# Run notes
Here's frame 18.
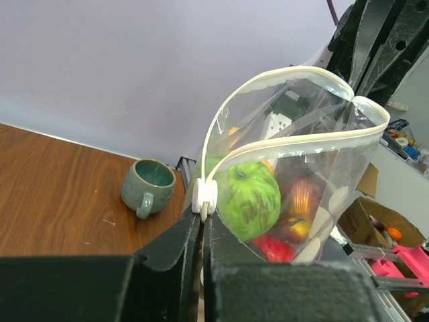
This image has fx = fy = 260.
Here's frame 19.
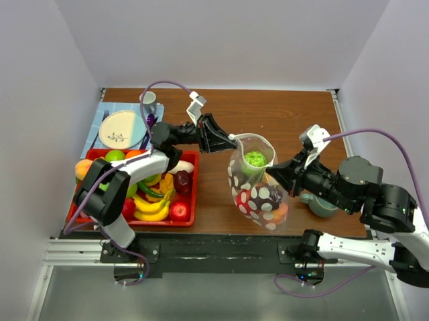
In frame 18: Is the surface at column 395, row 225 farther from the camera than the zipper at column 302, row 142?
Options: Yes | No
Yes
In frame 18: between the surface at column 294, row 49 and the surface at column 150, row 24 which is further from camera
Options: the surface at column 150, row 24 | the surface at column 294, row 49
the surface at column 294, row 49
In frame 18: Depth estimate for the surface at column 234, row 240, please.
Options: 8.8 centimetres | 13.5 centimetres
8.8 centimetres
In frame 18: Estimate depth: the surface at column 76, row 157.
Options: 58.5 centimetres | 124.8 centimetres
58.5 centimetres
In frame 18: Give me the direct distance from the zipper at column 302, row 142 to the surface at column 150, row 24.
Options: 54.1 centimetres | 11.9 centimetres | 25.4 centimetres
54.1 centimetres
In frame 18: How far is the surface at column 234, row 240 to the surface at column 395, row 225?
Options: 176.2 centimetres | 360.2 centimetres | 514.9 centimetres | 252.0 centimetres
176.2 centimetres
